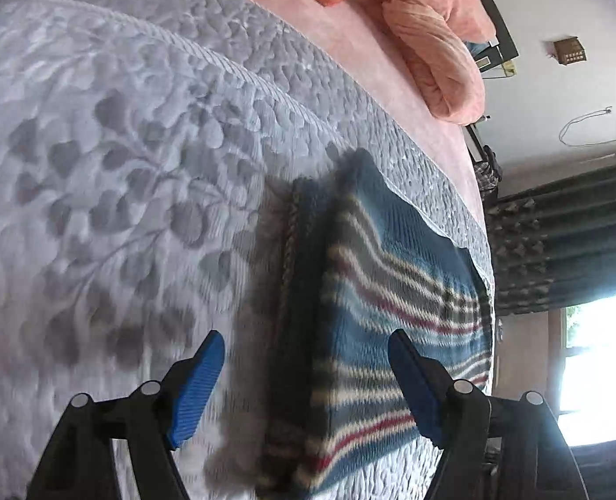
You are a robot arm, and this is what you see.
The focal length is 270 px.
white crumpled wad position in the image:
Not in the image.
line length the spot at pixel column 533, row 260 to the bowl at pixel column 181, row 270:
Not in view.
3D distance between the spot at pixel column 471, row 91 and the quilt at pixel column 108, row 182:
75.3 cm.
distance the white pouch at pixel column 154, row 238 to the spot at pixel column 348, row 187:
White pouch not visible.
